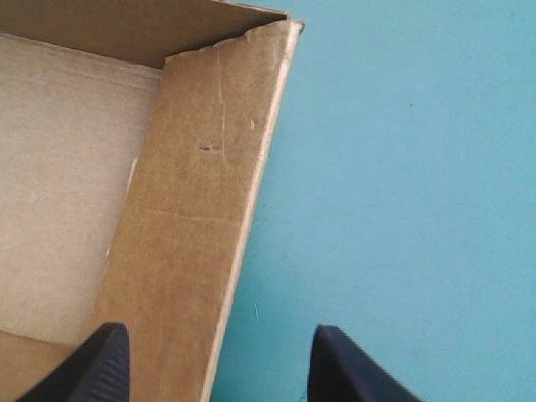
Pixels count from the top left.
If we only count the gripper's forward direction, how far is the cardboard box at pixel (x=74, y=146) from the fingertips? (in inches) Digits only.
8.5
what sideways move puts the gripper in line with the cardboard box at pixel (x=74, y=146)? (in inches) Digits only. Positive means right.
-3.5
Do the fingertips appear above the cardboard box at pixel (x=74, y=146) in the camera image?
no
